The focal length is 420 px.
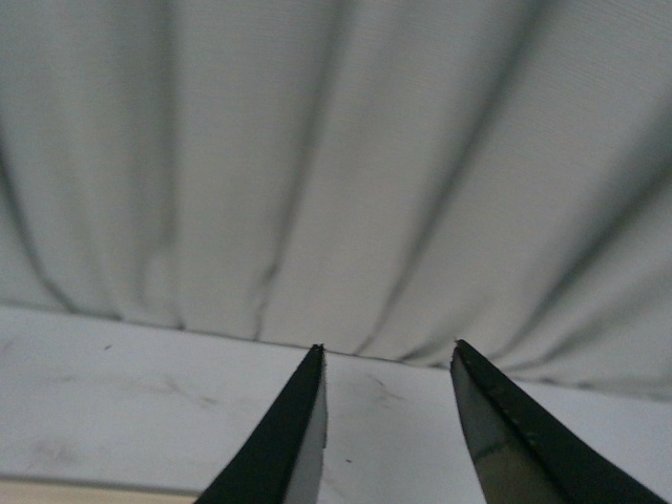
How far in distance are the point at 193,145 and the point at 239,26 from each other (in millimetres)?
74

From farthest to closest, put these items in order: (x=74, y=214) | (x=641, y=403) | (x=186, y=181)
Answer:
(x=641, y=403) → (x=74, y=214) → (x=186, y=181)

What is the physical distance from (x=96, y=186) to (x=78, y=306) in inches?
6.00

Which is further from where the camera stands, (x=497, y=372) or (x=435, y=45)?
(x=435, y=45)

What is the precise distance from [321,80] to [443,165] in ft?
0.272

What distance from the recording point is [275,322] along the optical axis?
36.4 centimetres

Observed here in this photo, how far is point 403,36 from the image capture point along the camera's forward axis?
18.6 cm

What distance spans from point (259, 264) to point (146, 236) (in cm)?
7.8

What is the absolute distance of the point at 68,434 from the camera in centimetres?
31.8

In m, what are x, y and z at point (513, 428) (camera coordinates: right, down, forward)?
(0.031, 0.030, 0.072)

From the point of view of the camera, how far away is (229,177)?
0.240m

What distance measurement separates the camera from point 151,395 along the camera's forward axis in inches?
13.97

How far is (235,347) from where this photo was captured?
0.403 meters

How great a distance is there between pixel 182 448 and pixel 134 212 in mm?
190

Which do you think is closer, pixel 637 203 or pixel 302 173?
pixel 302 173

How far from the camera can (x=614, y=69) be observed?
196 mm

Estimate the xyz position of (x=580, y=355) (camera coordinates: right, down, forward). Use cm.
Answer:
(21.3, 8.6, 36.3)

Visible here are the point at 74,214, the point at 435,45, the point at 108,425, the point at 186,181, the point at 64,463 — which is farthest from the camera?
the point at 108,425

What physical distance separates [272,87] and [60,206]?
169 millimetres

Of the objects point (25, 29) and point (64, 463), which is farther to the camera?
point (64, 463)

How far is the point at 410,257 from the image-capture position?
11.16 inches

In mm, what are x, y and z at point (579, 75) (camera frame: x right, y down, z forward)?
(117, -88, 200)

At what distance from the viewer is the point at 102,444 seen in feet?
1.040
